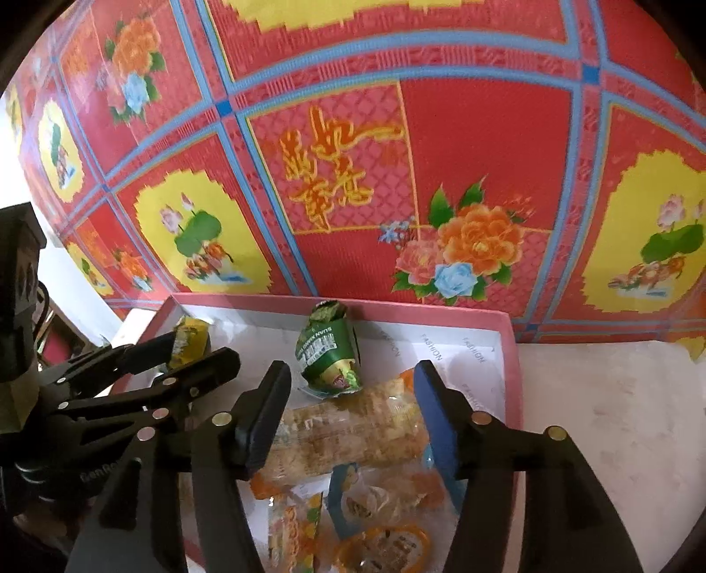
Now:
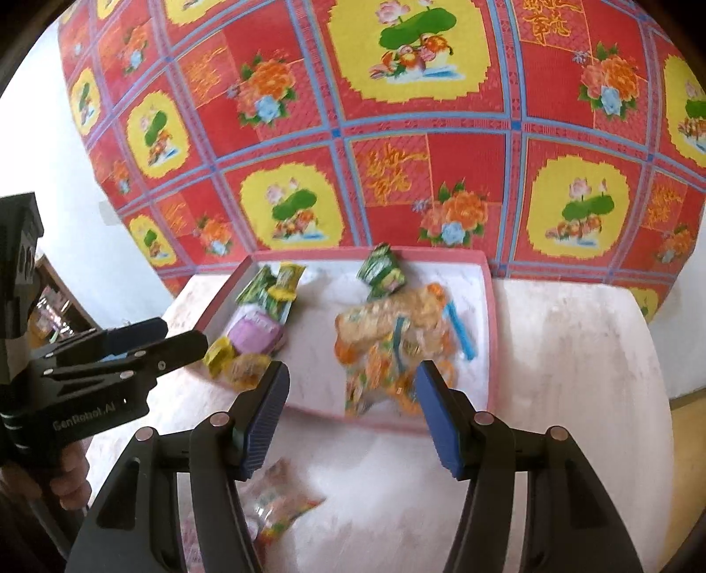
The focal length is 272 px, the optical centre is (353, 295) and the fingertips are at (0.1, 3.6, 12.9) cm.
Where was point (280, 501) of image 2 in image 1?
out of view
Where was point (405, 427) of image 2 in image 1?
out of view
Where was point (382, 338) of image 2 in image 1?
[315, 483]
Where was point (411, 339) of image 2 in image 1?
[360, 498]
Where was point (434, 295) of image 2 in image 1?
[413, 401]
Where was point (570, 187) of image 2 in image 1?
[661, 209]
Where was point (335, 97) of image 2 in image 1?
[215, 44]
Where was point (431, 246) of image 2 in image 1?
[415, 300]
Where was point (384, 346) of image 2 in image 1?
[306, 516]
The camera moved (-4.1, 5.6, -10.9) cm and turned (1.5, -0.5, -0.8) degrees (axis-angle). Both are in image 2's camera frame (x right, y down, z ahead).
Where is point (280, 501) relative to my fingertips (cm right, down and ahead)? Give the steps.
Same point in image 1: out of view, so can't triangulate
Estimated depth ≈ 14.8 cm
Right of the camera ≈ -5.3 cm
Down from the camera ≈ 14.8 cm
From the fingertips = (right, down, depth) - fingertips = (-5.3, 14.8, 14.8) - (0.1, 3.6, 12.9) = (-5.4, 11.2, 1.9) cm
Would the fingertips close on that exact spot? no
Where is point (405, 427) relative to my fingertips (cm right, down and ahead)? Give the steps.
Same point in image 1: out of view, so can't triangulate
Estimated depth ≈ 15.1 cm
Right of the camera ≈ 3.2 cm
Down from the camera ≈ 8.2 cm
From the fingertips = (right, down, depth) - fingertips = (3.2, 8.2, 15.1) - (0.1, 3.6, 12.9) = (3.1, 4.6, 2.2) cm
Would the fingertips close on that exact spot? no
